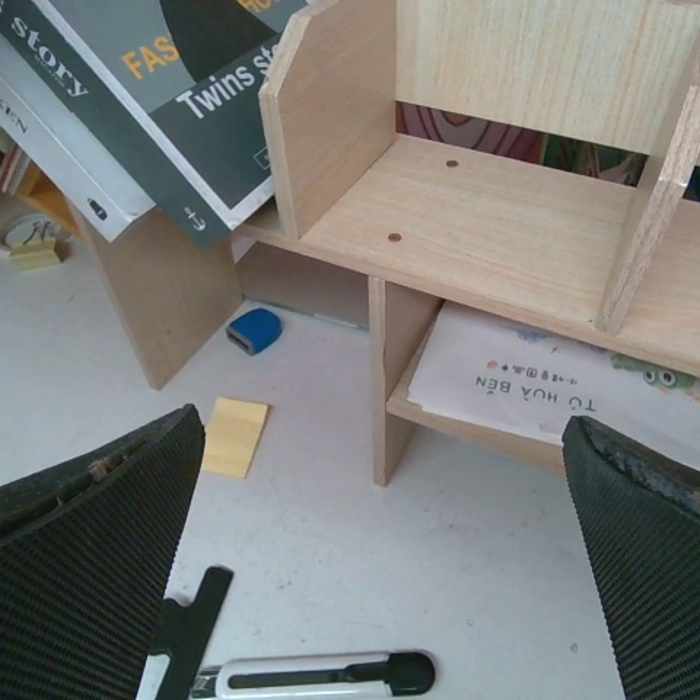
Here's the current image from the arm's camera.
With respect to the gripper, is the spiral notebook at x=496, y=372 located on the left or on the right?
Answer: right
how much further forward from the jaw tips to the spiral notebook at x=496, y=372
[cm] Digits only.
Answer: 17.9
